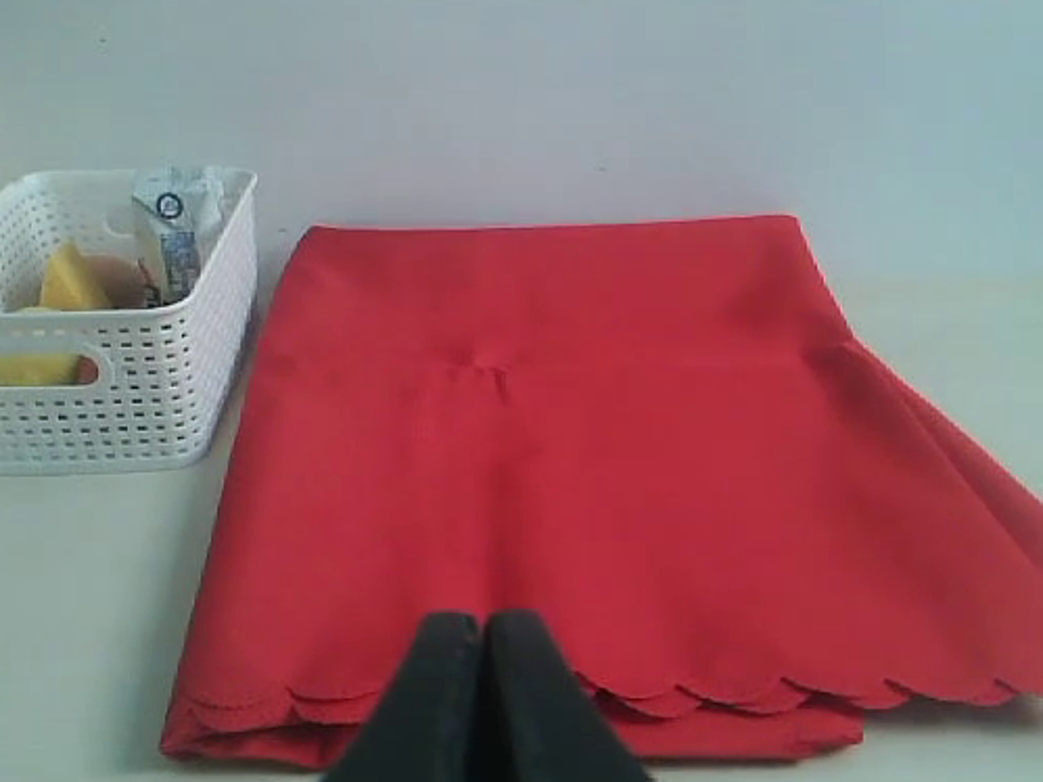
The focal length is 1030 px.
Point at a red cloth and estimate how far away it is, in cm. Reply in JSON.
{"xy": [615, 452], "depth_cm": 49.9}
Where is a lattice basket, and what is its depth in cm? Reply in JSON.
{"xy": [84, 410], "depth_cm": 48.6}
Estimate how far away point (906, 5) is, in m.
0.607
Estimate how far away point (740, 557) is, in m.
0.429
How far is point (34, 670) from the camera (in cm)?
38.2
